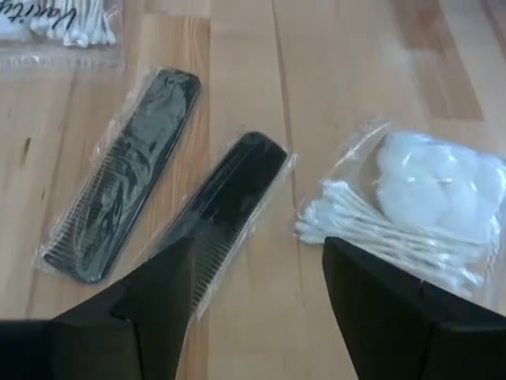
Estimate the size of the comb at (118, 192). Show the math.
Physical size ≈ 12.6 cm
Endpoints: (66, 273), (193, 76)
Apparent size = √((193 − 66)² + (273 − 76)²) = 234 px
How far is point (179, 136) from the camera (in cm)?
18.6
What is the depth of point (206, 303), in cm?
15.2
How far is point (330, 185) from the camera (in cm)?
17.5
